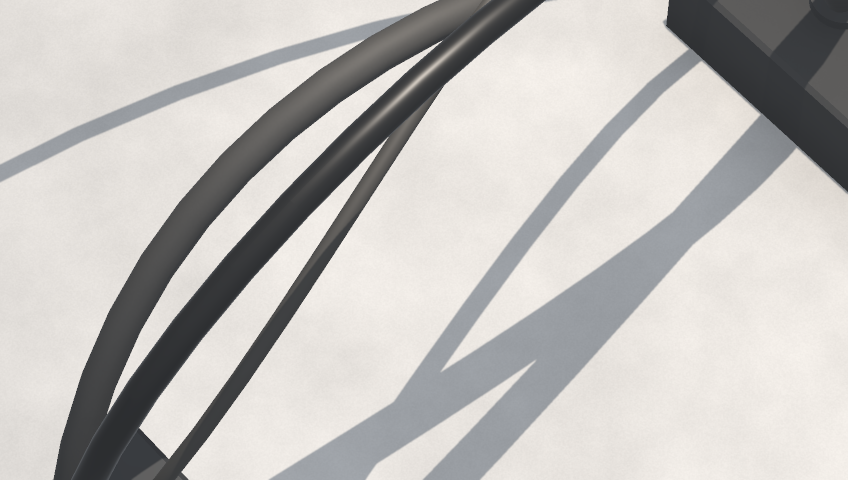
### Can you tell if the point at (145, 316) is more than 0.7 m away from the camera? Write 1 for yes and 0 for no.
1

### Work out how far the point at (363, 44) is from the point at (807, 45). Reply in plain English.
Straight-line distance, the point at (363, 44) to the point at (807, 45): 0.31 m.

### The point at (839, 67): less than 3 m from camera? Write 1 for yes and 0 for no.
1

